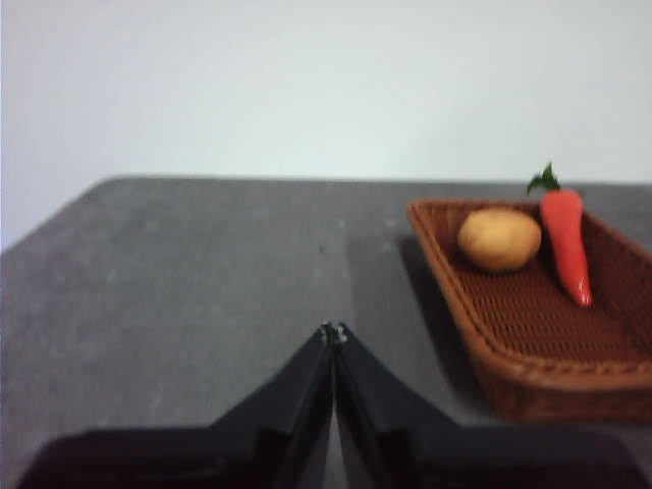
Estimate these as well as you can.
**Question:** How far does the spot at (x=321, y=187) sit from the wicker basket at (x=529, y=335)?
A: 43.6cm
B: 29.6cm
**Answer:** A: 43.6cm

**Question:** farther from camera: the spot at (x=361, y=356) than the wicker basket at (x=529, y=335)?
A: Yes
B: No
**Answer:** B: No

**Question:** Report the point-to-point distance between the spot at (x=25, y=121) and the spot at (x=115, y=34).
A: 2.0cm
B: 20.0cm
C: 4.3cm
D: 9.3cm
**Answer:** B: 20.0cm

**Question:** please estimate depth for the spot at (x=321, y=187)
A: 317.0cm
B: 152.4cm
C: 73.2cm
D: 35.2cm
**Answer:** C: 73.2cm

